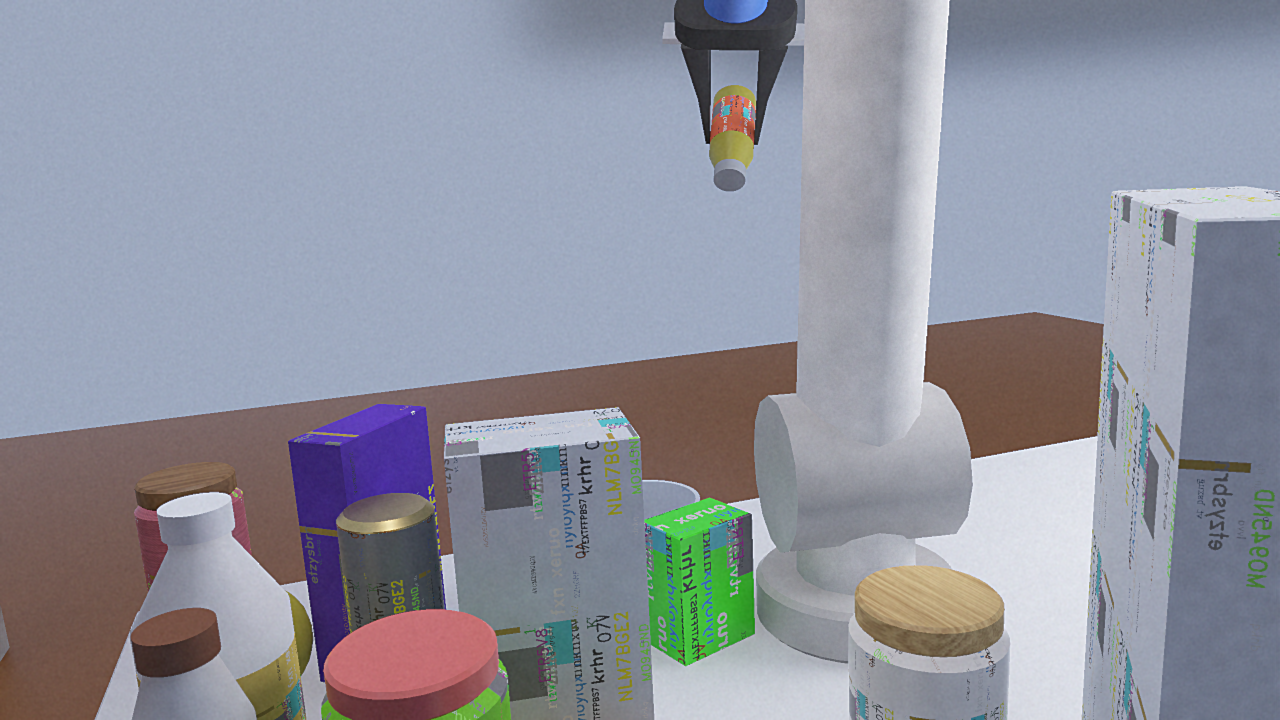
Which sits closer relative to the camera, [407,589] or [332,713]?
[332,713]

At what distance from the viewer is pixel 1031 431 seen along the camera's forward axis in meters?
3.60

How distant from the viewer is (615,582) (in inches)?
19.36

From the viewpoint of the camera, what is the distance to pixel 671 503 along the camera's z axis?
68.3cm

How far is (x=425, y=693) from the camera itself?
0.36 m

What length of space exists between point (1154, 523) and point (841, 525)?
0.27 metres

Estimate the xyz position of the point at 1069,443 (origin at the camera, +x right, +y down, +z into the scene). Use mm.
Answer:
(463, 90, 981)

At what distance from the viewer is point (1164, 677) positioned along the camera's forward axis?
0.29m

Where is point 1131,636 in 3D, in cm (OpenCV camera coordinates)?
(18.6, 10.4, 34.4)

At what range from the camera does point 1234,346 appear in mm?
261

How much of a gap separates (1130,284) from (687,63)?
509mm

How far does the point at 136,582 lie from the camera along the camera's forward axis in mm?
2625

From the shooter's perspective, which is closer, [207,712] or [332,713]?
[207,712]

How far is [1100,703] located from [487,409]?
13.301 ft

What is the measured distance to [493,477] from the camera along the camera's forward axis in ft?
1.53

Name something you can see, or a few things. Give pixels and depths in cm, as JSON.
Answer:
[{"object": "jar", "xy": [927, 647], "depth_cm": 41.9}, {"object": "bottle", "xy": [732, 136], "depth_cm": 85.8}]

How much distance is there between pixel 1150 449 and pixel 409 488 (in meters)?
0.44

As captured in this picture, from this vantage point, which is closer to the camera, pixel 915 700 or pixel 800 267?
pixel 915 700
